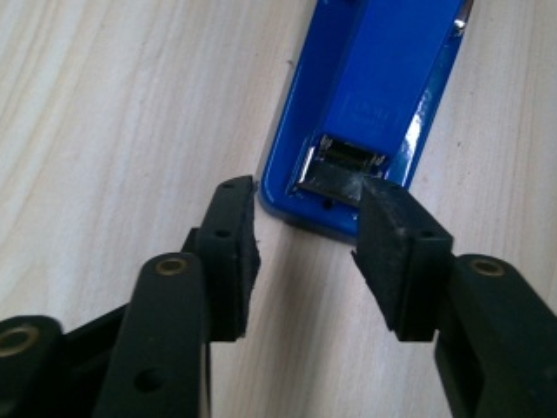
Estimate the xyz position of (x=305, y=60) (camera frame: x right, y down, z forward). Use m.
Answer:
(0.010, -0.053, 0.135)

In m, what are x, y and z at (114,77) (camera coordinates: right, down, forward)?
(-0.063, -0.050, 0.145)

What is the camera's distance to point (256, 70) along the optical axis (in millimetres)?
146

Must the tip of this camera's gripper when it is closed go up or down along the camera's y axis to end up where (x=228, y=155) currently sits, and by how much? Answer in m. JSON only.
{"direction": "up", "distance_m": 0.022}

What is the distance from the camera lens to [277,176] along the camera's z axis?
12.9cm

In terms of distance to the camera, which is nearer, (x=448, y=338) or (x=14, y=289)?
(x=448, y=338)

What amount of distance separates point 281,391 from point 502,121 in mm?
130

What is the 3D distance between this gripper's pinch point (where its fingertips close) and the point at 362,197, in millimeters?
17

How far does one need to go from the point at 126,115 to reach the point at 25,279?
67 millimetres

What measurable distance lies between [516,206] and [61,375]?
149mm

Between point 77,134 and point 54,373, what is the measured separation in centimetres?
10.8

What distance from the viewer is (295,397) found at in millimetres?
125

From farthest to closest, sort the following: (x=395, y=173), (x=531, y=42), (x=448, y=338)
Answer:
(x=531, y=42) → (x=395, y=173) → (x=448, y=338)

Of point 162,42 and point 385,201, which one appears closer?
point 385,201

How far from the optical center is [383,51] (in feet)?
0.349

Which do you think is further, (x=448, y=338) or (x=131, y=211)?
(x=131, y=211)

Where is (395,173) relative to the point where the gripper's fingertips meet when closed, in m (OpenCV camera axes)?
(0.029, -0.014, 0.017)

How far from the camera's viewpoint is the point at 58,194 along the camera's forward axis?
13.6 centimetres

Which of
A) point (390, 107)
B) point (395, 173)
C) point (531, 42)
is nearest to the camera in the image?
point (390, 107)

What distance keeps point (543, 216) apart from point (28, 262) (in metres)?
0.186

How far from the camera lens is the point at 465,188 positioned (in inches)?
5.50

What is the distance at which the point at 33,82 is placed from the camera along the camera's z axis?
0.144 m

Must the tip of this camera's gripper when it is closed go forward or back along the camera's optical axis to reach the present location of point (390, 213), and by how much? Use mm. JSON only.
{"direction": "back", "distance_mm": 27}

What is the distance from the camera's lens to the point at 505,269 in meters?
0.072

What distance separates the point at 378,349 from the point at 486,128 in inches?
3.66

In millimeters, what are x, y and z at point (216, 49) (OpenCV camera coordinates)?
(-24, -62, 148)

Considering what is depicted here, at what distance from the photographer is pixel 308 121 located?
13.1cm
